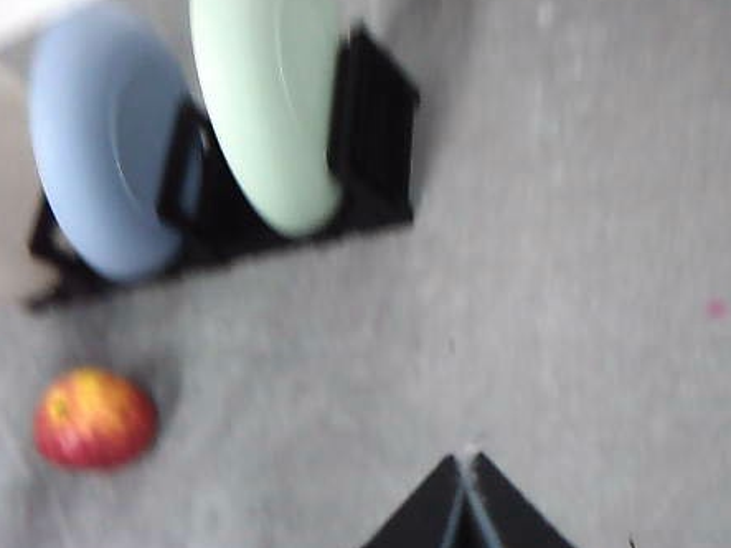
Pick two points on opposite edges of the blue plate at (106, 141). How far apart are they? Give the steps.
True size ≈ 17.3 cm
Edge pixels: (100, 274), (113, 5)
Size in the image = √((113 − 100)² + (274 − 5)²) = 269 px
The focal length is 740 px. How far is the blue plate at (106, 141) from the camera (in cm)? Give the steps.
Depth = focal length × true size / size in the image = 740 × 17.3 / 269 = 47.6 cm
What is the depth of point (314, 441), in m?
0.490
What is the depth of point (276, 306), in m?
0.549
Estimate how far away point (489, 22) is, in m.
0.543
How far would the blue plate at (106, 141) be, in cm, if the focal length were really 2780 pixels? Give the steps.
Depth = focal length × true size / size in the image = 2780 × 17.3 / 269 = 178.8 cm
